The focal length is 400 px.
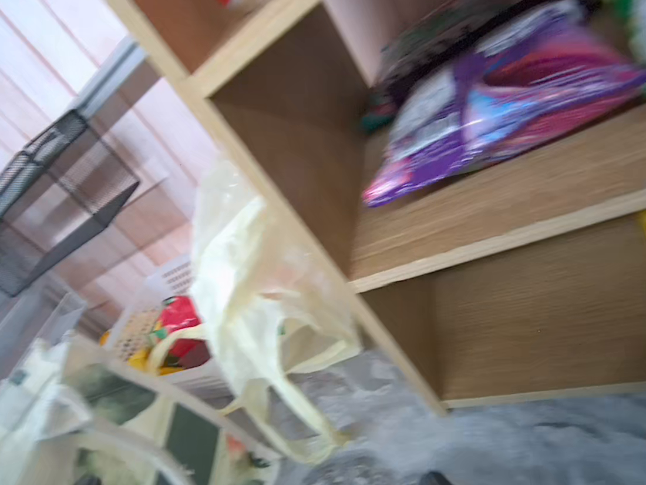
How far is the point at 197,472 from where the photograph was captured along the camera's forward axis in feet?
1.077

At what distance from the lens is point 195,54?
19.7 centimetres

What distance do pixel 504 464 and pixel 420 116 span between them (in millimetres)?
245

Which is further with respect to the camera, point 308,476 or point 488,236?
point 308,476

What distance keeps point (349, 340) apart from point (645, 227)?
239 millimetres

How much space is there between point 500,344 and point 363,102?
0.242 metres

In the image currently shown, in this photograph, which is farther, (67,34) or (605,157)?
(67,34)

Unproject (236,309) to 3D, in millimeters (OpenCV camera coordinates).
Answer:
(-73, 52, 313)

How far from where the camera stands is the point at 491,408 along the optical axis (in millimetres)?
343

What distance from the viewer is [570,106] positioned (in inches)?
8.37

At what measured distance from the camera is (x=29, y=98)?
0.561 meters

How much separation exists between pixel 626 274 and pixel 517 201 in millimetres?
167

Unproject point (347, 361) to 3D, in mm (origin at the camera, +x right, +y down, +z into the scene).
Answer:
(25, 130, 459)

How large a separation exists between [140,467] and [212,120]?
0.247m

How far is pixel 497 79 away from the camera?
23.5 cm

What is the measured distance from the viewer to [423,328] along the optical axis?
1.193 feet

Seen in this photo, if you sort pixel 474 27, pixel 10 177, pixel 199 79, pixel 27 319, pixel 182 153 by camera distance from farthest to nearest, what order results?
pixel 27 319, pixel 182 153, pixel 10 177, pixel 474 27, pixel 199 79

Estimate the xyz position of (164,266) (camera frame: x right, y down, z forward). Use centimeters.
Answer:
(-31.0, 4.3, 71.9)

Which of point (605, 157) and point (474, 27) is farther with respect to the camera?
point (474, 27)

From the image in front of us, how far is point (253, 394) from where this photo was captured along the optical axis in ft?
1.095

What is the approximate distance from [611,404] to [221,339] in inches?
11.19

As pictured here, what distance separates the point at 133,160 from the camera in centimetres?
61.7

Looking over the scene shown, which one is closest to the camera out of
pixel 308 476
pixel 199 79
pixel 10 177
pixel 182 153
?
pixel 199 79
